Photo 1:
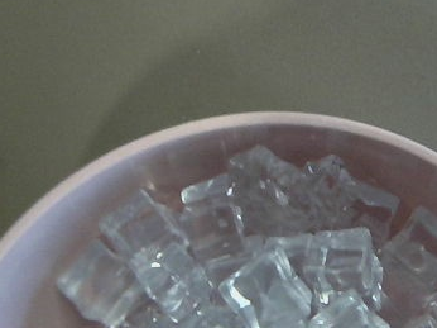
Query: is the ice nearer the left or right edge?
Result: Left.
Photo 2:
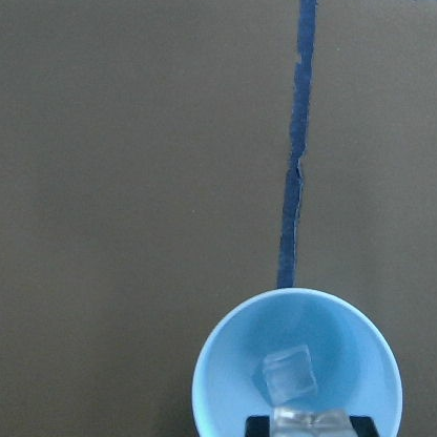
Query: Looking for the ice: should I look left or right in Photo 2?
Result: Right.
